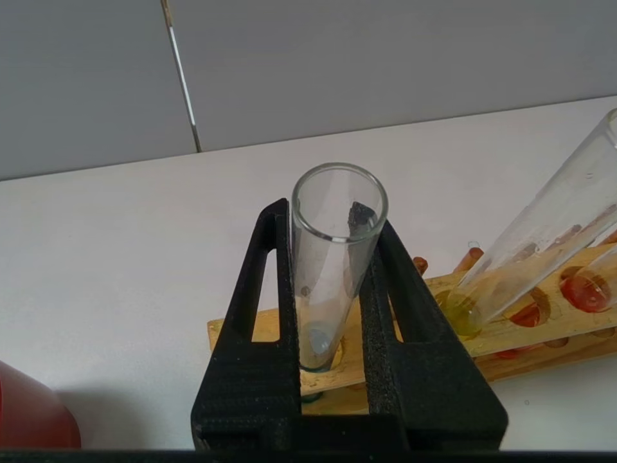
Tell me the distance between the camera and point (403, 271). It's 101mm away.
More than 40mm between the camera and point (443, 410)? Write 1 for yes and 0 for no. 1
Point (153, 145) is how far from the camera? It's about 325mm away.
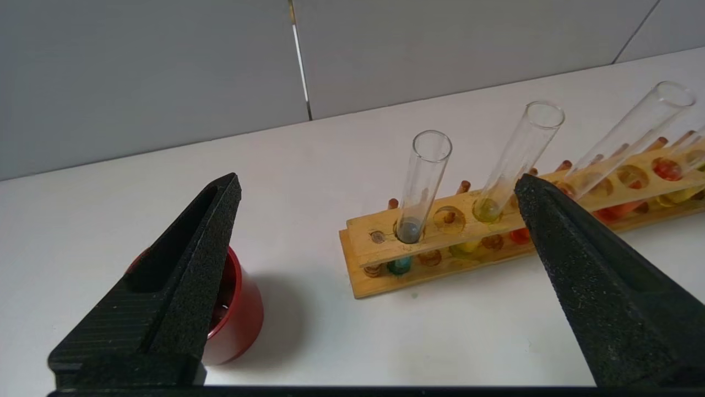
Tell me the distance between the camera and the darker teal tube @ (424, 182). It's 183mm away.
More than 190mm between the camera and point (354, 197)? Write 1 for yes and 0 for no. 1
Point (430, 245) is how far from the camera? It's about 249mm away.
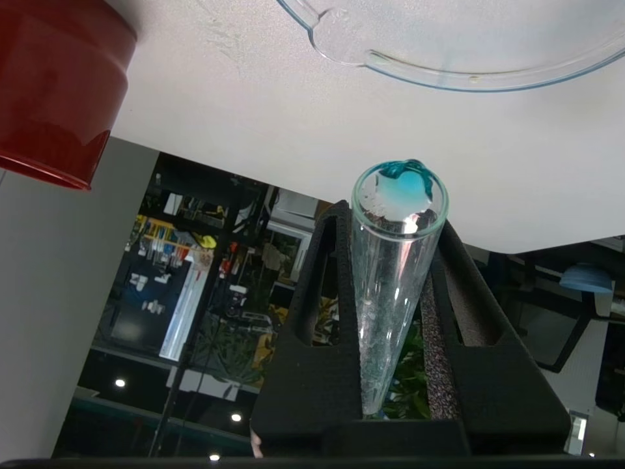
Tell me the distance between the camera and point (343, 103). It's 243mm away.
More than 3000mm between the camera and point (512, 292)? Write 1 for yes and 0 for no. 0
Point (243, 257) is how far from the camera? It's about 2289mm away.
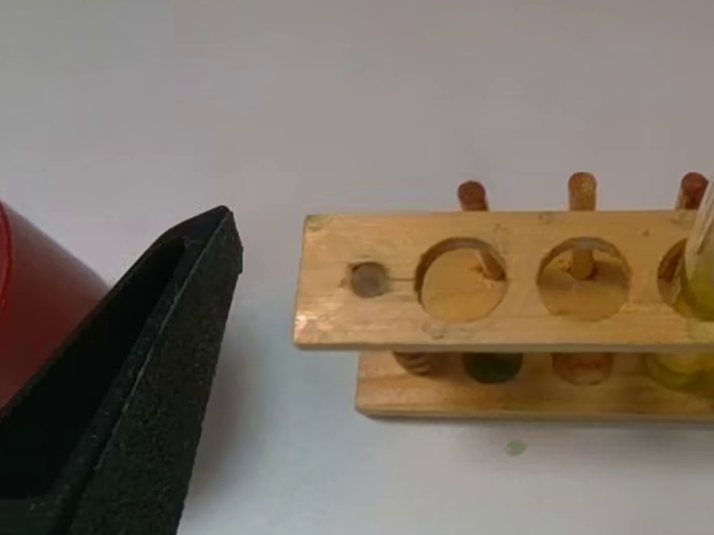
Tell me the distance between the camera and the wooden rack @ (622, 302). It's 204mm away.
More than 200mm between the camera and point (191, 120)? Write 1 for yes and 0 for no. 1
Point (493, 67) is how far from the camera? It's about 342mm away.
